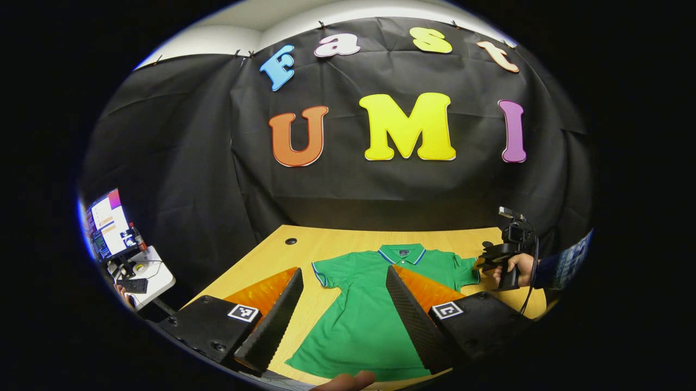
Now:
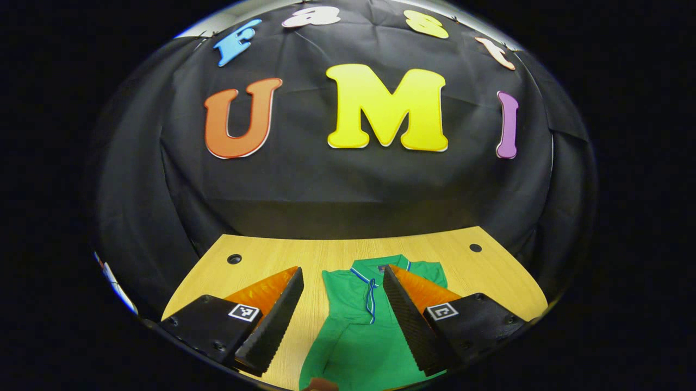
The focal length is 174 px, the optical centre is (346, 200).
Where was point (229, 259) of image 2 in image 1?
[287, 242]
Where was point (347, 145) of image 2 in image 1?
[378, 158]
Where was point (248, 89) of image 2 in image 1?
[303, 114]
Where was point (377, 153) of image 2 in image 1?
[401, 163]
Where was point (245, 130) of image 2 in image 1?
[305, 146]
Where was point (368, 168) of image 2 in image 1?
[395, 174]
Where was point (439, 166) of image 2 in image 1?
[449, 172]
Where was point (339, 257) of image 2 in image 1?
[371, 242]
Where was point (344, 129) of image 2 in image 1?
[376, 146]
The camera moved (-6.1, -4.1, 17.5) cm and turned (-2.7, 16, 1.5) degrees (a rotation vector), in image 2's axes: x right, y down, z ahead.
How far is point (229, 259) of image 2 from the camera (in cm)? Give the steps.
In image 1: (287, 242)
Lens distortion: too large to triangulate
Estimated depth ≈ 43.6 cm
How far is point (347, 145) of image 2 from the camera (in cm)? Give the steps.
In image 1: (378, 158)
Lens distortion: too large to triangulate
Estimated depth ≈ 43.0 cm
